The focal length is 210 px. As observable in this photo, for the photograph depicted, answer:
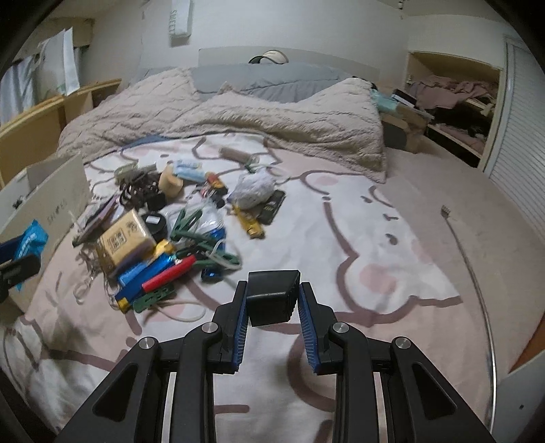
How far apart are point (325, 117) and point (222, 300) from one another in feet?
1.604

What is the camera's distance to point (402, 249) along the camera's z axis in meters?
0.254

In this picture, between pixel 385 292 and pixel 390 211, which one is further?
pixel 390 211

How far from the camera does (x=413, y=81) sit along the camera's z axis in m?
0.925

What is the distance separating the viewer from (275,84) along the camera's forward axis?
769 millimetres

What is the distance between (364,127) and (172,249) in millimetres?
490

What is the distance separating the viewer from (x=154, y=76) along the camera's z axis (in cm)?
60.9

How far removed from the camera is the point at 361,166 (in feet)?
1.528

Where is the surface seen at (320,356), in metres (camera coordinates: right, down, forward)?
(0.017, 0.045, 0.067)

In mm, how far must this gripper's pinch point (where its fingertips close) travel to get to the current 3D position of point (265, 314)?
23

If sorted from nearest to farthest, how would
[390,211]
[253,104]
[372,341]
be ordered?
[372,341], [390,211], [253,104]

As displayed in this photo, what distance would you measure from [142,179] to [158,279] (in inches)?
8.43

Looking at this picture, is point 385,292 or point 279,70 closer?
point 385,292

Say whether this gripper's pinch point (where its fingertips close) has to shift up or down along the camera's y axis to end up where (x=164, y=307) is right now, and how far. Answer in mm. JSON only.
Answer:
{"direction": "down", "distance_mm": 37}

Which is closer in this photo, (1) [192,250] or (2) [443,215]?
(1) [192,250]

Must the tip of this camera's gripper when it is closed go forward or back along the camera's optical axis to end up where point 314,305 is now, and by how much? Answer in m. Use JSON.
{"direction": "back", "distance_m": 0.033}

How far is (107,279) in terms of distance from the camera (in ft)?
0.627

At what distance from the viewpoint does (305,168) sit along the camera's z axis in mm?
427

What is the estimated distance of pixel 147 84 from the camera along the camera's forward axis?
59.3 cm

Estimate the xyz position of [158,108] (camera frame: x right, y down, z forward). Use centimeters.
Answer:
(-44.2, -47.7, 60.6)

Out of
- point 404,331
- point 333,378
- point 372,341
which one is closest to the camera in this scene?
point 372,341

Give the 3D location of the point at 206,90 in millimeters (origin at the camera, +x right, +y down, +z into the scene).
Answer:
(-304, -642, 743)

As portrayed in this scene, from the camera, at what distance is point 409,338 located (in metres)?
0.152

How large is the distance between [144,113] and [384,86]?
4.371 ft

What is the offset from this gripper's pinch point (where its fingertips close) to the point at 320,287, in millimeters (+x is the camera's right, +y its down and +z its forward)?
(46, 18, 79)

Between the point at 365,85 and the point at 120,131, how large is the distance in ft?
2.808

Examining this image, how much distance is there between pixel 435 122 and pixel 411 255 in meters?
1.287
